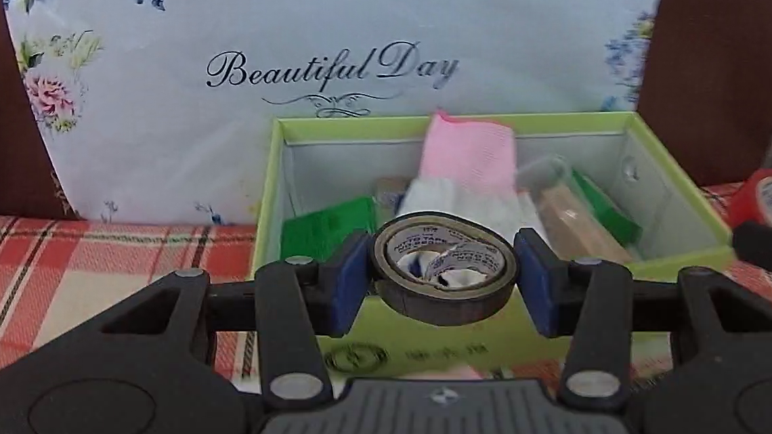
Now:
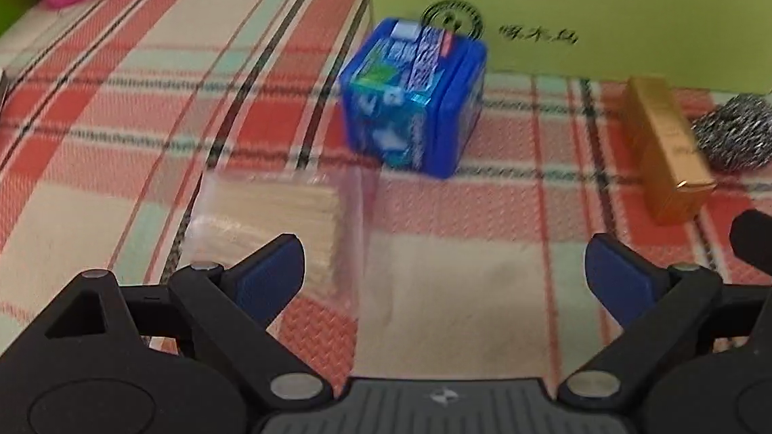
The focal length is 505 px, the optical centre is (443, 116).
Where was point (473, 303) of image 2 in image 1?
out of view
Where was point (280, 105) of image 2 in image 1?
out of view
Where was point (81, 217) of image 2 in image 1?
out of view
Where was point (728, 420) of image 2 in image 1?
on the gripper
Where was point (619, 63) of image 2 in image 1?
[534, 353]
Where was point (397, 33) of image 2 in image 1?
hidden
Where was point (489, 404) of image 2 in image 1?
on the gripper
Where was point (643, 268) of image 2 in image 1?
on the gripper
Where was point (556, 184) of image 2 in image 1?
out of view
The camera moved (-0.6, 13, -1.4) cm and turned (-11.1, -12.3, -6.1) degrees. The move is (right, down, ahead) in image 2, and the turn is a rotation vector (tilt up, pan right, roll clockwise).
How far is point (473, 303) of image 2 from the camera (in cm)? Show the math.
Match in image 1: out of view, so can't triangulate
Estimated depth ≈ 20.1 cm
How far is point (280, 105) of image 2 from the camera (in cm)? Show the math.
Match in image 1: out of view, so can't triangulate
Estimated depth ≈ 28.2 cm
